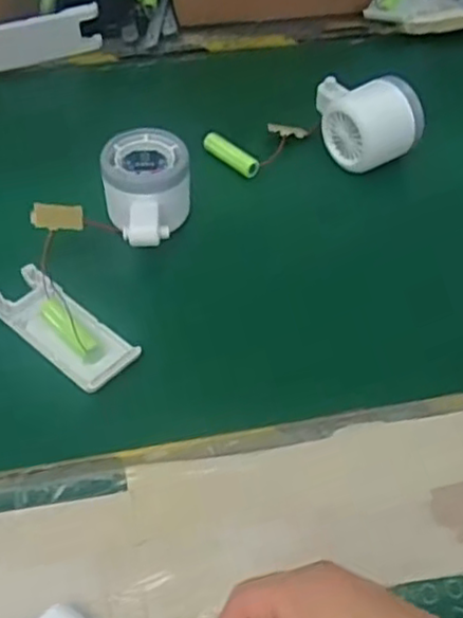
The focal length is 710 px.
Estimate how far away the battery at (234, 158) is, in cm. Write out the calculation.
Edge pixels: (204, 137), (257, 173)
Actual size ≈ 4.9 cm
Apparent size = √((257 − 204)² + (173 − 137)²) = 64 px
Depth = focal length × actual size ÷ apparent size = 710 × 4.9 ÷ 64 = 54.4 cm
